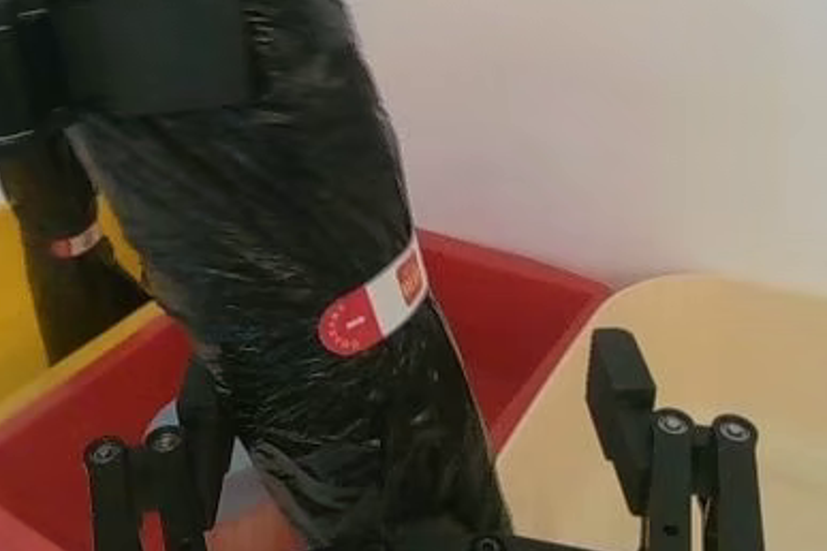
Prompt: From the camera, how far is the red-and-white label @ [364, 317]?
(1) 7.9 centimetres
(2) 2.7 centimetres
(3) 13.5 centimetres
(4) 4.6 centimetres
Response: 3

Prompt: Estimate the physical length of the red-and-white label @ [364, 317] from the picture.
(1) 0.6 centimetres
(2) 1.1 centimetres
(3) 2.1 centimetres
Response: 3

